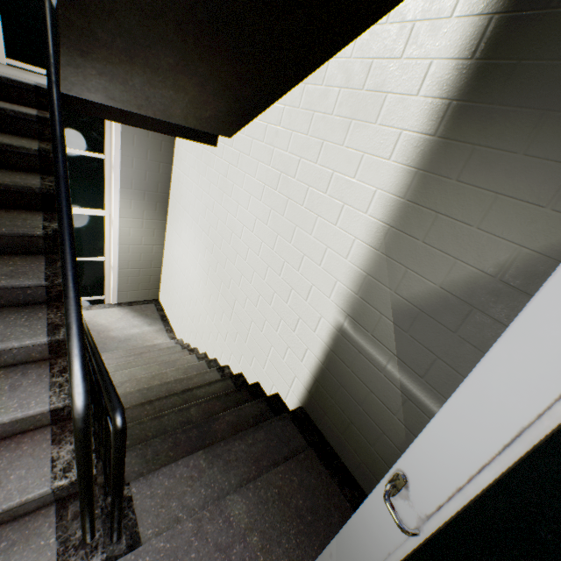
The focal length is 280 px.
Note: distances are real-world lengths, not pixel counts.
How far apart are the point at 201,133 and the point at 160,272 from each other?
3.23 m

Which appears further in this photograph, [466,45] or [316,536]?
[316,536]

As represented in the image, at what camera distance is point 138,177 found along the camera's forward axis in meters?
4.55

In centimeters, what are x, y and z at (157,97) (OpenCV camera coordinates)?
(-103, -153, 235)

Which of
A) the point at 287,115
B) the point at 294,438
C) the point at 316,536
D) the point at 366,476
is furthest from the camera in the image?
the point at 287,115

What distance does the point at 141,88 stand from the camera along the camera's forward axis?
7.31 ft

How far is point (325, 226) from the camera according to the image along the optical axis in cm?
210

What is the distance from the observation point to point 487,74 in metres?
1.27

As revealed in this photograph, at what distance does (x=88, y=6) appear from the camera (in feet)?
4.97

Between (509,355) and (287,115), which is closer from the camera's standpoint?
(509,355)

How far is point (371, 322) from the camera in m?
1.84

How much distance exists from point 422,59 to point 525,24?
0.44 metres

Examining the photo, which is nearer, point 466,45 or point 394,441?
point 466,45

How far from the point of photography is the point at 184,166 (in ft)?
14.2

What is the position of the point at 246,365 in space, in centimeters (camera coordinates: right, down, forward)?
(-38, 97, 317)

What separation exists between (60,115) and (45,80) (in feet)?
8.22

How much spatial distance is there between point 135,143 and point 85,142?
0.67 meters

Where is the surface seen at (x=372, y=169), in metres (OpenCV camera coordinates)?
(0.58, -0.70, 1.76)

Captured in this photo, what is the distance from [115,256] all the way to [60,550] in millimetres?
4553

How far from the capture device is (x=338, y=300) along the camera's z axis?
204 centimetres

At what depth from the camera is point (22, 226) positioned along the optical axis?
1.70 metres

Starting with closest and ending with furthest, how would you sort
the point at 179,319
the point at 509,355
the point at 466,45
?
the point at 509,355
the point at 466,45
the point at 179,319

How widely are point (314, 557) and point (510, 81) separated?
2564 mm
